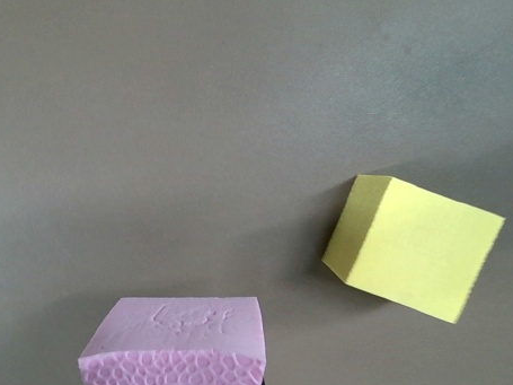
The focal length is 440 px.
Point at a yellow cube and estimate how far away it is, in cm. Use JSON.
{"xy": [410, 245], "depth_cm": 22.4}
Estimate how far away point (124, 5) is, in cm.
26.6
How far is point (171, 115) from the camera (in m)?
0.28
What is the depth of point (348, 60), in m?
0.27
